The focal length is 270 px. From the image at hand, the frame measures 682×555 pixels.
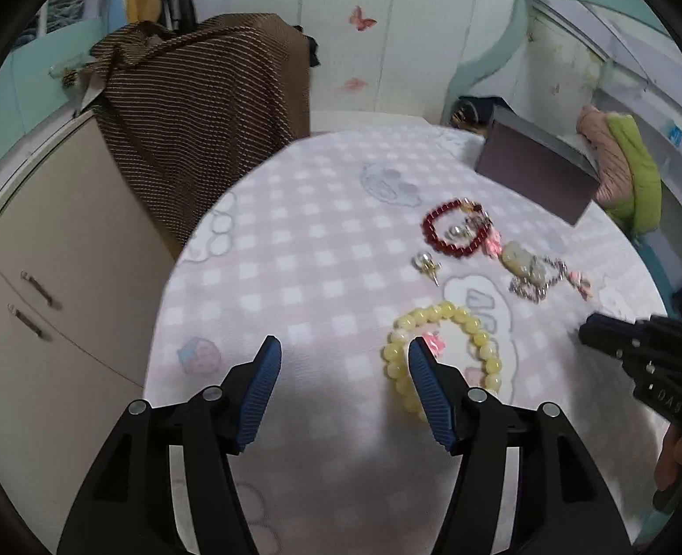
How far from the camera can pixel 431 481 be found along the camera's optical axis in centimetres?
9.3

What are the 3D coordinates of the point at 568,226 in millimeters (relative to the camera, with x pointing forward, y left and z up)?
(221, -258, 56)

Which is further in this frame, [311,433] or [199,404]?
[311,433]

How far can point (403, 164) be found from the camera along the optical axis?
0.815 feet

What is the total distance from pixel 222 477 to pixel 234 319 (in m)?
0.10

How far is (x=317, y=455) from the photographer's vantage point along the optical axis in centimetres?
10.1

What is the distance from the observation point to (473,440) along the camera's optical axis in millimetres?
53

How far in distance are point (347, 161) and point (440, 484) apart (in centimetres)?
26.1

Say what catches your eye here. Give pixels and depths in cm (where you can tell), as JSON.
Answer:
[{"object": "worktop", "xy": [310, 263], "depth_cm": 16.6}, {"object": "yellow bracelet", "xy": [445, 356]}]

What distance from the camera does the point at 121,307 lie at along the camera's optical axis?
21.94 inches

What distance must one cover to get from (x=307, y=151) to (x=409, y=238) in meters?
0.15

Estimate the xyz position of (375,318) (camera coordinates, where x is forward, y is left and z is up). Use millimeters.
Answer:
(146, -19, -23)

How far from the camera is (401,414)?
0.12 metres

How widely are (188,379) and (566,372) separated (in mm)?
230

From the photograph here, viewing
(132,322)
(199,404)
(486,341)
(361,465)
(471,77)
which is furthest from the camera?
(471,77)

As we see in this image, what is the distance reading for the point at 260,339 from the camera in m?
0.13

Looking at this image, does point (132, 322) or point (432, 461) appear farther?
point (132, 322)

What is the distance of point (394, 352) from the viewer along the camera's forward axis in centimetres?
13.3
